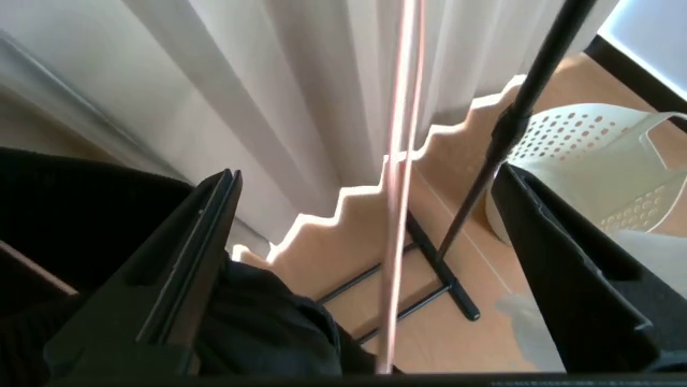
| the spot at pixel (244,212) → the spot at pixel (305,98) length (feet) | 1 |
| the spot at pixel (244,212) camera depth (feet) | 3 |
| spatial distance the spot at pixel (432,122) to the spot at pixel (495,155) (feet) | 3 |
| the spot at pixel (432,122) distance from lens (feet) | 4 |
| the spot at pixel (371,166) depth estimate (feet) | 4 |
| farther one between the spot at pixel (495,155) and the spot at pixel (370,203) | spot at pixel (370,203) |
